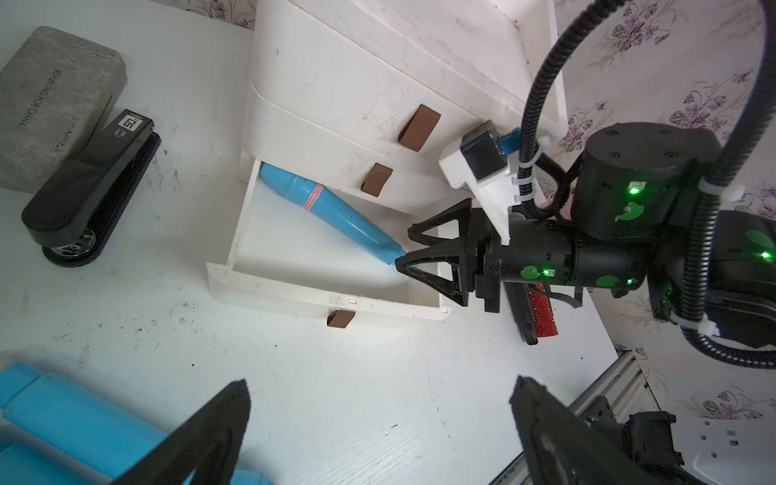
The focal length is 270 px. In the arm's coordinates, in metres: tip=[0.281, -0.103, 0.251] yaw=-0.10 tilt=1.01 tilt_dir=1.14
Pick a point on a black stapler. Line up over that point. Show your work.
Black stapler: at (71, 214)
Where the gripper would land: (277, 387)
Error right in the picture: about -0.181 m
Error up in the picture: about 0.114 m
Picture right, in the arm's axes = (cos(yaw), sin(yaw)) = (cos(-0.10), sin(-0.10)) = (0.995, -0.100)
Picture up, in the arm's axes = (-sin(yaw), cos(yaw)) = (0.100, 0.995)
Move = error right * picture right + error up * picture up = -0.181 * (0.995, -0.100) + 0.114 * (0.100, 0.995) = (-0.169, 0.132) m
New position = tip + move = (0.281, -0.103) + (-0.169, 0.132) = (0.112, 0.029) m
Length of the move = sqrt((-0.169)^2 + 0.132^2) = 0.214 m
Already lined up (within 0.02 m)? 0.214 >= 0.02, so no
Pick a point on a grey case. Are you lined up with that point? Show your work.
Grey case: at (63, 78)
Where the gripper would land: (277, 387)
Error right in the picture: about -0.242 m
Error up in the picture: about 0.249 m
Picture right, in the arm's axes = (cos(yaw), sin(yaw)) = (cos(-0.10), sin(-0.10)) = (0.995, -0.100)
Picture up, in the arm's axes = (-sin(yaw), cos(yaw)) = (0.100, 0.995)
Move = error right * picture right + error up * picture up = -0.242 * (0.995, -0.100) + 0.249 * (0.100, 0.995) = (-0.216, 0.272) m
New position = tip + move = (0.281, -0.103) + (-0.216, 0.272) = (0.065, 0.169) m
Length of the move = sqrt((-0.216)^2 + 0.272^2) = 0.347 m
Lined up (within 0.02 m)? 0.347 >= 0.02, so no
